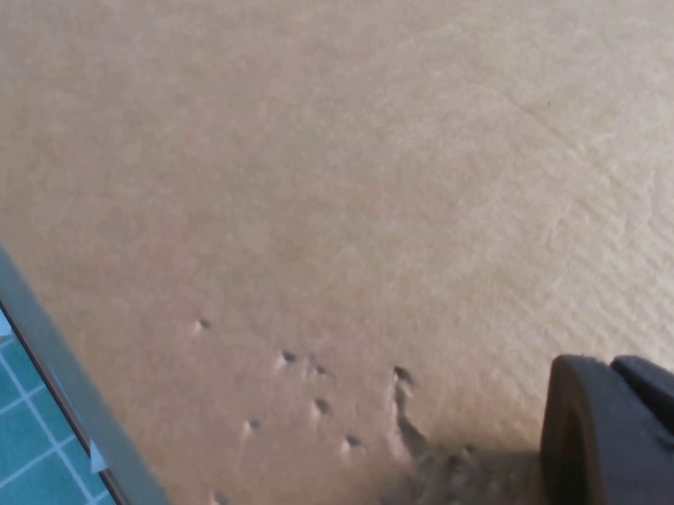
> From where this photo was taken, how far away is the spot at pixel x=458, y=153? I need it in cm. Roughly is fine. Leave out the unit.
15
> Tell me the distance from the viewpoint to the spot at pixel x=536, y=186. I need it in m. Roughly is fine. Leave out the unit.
0.15
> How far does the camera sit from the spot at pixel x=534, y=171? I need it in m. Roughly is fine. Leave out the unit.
0.15
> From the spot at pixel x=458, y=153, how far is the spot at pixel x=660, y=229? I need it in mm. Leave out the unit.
44
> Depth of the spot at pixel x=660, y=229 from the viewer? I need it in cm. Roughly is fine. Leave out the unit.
15
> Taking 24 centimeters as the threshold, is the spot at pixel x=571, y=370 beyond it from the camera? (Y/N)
N
